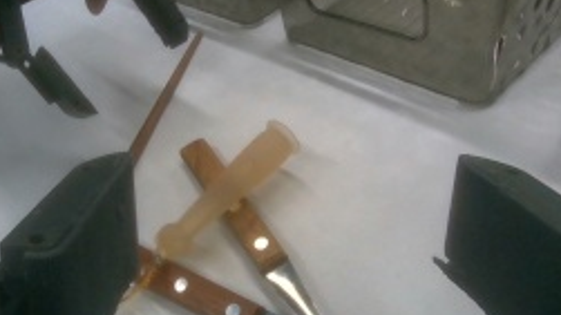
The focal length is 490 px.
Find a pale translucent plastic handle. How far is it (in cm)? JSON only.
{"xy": [273, 146], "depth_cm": 22.9}
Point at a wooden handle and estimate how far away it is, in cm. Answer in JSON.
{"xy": [260, 244], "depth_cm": 20.3}
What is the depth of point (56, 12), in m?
0.484
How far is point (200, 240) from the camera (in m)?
0.228
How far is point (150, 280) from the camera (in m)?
0.211
